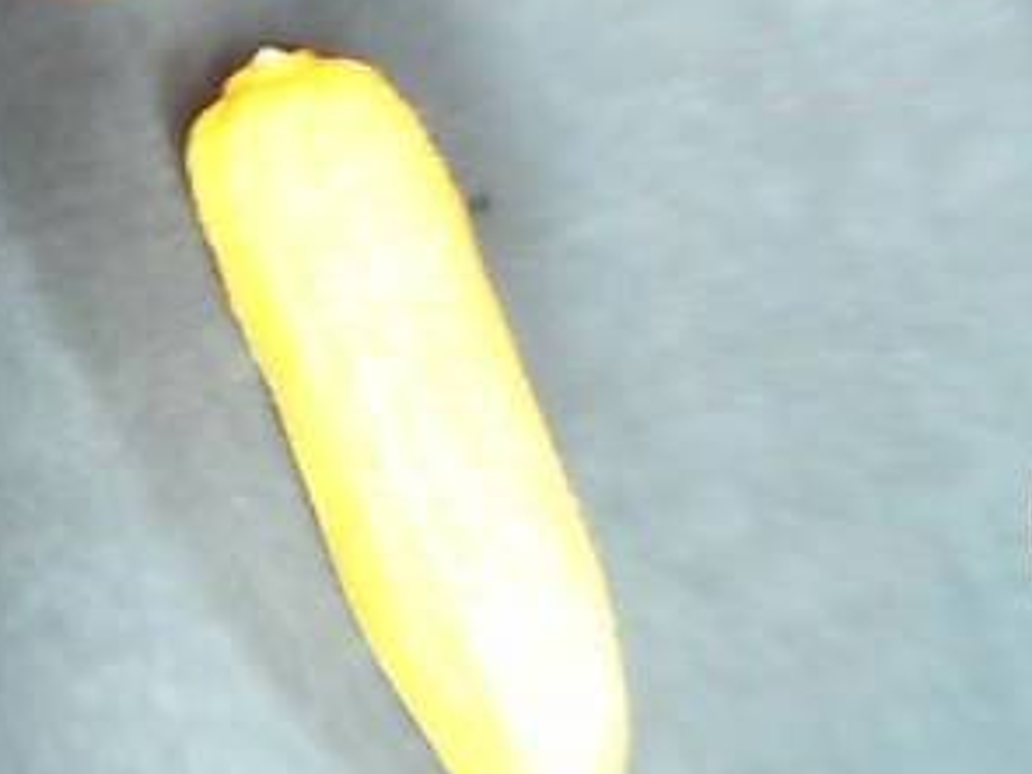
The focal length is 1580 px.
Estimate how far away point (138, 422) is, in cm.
27.3
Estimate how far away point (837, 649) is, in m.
0.303
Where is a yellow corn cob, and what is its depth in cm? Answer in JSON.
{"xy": [337, 232], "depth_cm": 25.3}
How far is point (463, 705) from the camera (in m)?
0.247
